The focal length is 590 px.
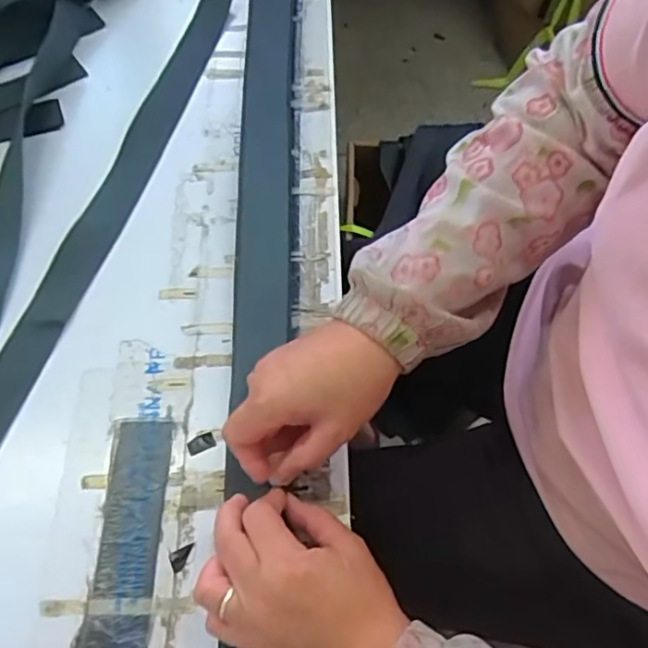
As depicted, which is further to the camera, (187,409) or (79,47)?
(79,47)

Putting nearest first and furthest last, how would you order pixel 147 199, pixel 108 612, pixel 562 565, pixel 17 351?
pixel 108 612 < pixel 562 565 < pixel 17 351 < pixel 147 199

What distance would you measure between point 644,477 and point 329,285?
0.286m

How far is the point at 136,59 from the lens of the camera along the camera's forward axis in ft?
2.054

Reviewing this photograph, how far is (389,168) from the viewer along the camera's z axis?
1197mm

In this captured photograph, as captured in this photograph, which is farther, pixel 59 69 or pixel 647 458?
pixel 59 69

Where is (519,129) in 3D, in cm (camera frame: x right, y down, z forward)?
(11.6, -11.5, 35.3)

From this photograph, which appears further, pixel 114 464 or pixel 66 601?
pixel 114 464

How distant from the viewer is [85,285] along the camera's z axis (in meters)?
0.501

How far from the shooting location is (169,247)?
0.519 meters

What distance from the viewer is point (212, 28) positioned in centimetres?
65.9

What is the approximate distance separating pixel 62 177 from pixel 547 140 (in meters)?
0.428

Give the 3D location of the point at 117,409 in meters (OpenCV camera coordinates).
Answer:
(-0.156, 0.065, 0.451)

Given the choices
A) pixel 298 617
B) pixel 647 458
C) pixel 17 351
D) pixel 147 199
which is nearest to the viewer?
pixel 647 458

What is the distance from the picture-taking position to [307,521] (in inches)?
14.82

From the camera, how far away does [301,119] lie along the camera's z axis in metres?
0.587

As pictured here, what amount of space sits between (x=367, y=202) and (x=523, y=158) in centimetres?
85.6

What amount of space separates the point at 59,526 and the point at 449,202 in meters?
0.347

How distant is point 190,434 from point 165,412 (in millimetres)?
28

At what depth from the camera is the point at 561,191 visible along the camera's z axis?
0.356 metres

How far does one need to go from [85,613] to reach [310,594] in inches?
6.53

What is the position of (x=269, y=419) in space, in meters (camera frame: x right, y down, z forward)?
(-0.032, 0.056, 0.348)

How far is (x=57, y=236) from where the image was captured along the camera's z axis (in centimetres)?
52.5
